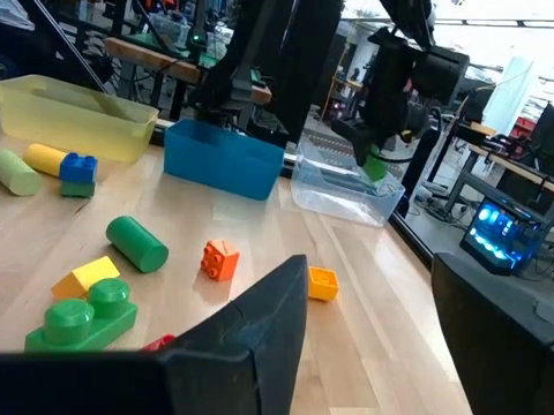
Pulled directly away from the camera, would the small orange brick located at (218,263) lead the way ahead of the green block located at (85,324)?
yes

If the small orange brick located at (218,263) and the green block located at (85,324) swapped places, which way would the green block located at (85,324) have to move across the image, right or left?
right

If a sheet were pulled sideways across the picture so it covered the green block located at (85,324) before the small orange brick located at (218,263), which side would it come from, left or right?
left

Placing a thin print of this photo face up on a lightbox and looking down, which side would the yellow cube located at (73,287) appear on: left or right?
left

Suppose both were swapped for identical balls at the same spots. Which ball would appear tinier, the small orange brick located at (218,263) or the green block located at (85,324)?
the small orange brick

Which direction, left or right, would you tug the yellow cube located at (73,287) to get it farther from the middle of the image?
left

